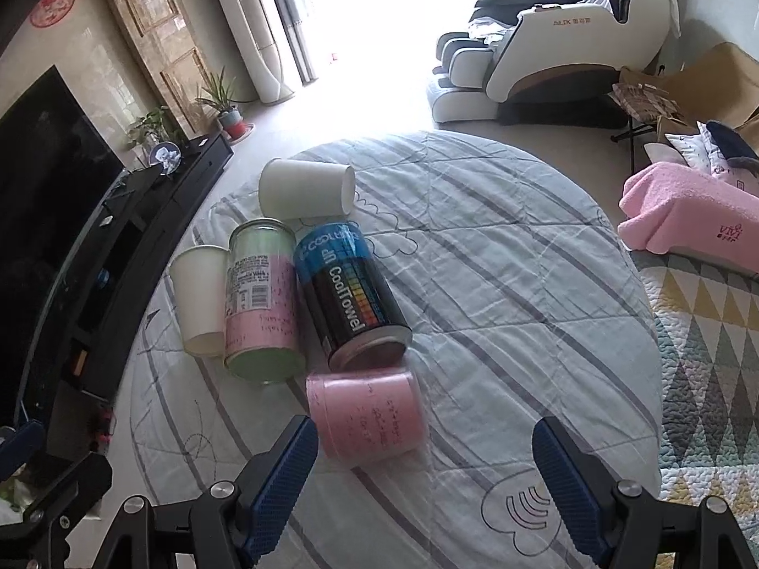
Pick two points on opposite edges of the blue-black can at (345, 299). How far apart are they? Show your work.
True size ~ 6.1 cm
Endpoints: (310, 312), (387, 284)
Size in the image = sqrt((387 - 310)**2 + (312 - 284)**2) = 82 px
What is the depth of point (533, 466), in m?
0.222
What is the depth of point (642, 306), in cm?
27.1
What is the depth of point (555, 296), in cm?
27.7
